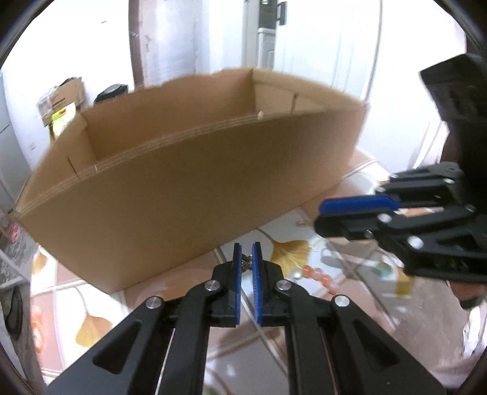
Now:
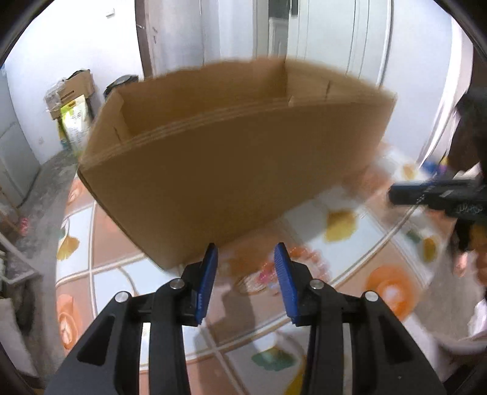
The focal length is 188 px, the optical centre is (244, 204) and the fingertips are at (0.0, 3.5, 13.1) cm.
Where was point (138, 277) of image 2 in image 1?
[89, 297]
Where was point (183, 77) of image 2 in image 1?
[146, 97]
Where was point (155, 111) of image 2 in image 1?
[120, 132]
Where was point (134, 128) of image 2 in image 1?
[101, 149]
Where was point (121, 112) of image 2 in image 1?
[83, 137]
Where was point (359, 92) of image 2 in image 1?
[327, 102]
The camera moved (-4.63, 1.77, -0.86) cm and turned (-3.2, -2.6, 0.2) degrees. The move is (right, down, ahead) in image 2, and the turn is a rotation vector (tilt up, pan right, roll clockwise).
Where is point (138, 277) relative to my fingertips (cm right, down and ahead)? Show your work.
In image 1: (89, 297)
Lens distortion: too large to triangulate
Depth ≈ 13.0 cm
Right of the camera ≈ -8.8 cm
Down from the camera ≈ 6.0 cm
Offset = (right, down, depth) − fingertips = (-8.8, 6.0, 13.0) − (0.0, 3.5, 13.1) = (-8.8, 2.5, -0.1) cm
If I closed now, would that point be between the fingertips? no
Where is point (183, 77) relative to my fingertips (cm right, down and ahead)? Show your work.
In image 1: (146, 97)
Lens distortion: too large to triangulate
Depth ≈ 20.9 cm
Right of the camera ≈ -8.5 cm
Down from the camera ≈ -18.0 cm
Offset = (right, down, depth) − fingertips = (-8.5, -18.0, 20.9) − (0.0, 3.5, 13.1) = (-8.5, -21.5, 7.8) cm
If I closed now, would that point be between the fingertips? no
